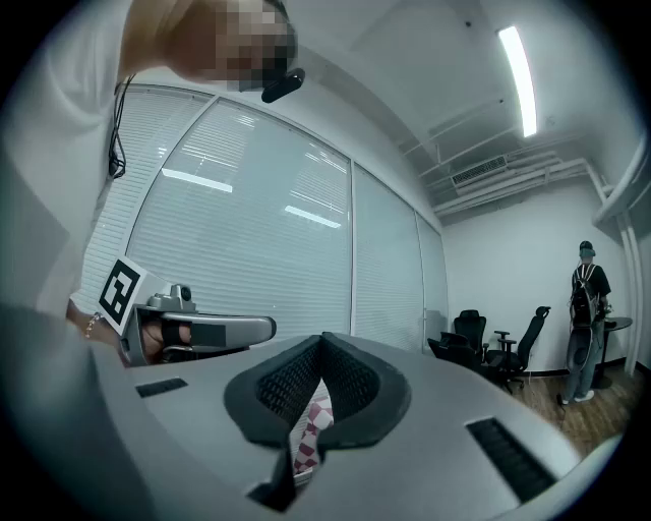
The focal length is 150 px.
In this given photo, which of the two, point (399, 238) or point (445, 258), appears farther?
point (445, 258)

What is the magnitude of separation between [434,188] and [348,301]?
2.71 meters

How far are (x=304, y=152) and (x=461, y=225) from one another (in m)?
2.80

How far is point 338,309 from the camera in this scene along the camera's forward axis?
32.10 inches

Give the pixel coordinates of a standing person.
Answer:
(588,321)

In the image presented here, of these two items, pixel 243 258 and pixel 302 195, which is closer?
pixel 243 258

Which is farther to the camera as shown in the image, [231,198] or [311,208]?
[311,208]

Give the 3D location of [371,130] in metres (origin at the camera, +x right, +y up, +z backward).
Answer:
(0.614, 1.601, -1.572)

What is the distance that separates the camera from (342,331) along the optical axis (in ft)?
2.63

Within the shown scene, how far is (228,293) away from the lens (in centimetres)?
54.3

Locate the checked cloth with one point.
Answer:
(307, 437)

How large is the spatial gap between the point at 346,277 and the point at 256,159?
83.8cm

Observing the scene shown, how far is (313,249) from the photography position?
80.1 cm

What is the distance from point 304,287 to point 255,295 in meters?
0.23

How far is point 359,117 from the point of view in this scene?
1496mm

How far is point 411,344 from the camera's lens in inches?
46.01

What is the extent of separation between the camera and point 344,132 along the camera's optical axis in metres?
1.20

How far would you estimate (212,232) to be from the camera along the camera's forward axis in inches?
21.48

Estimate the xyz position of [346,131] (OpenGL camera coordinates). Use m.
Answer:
(0.221, 1.209, -1.229)
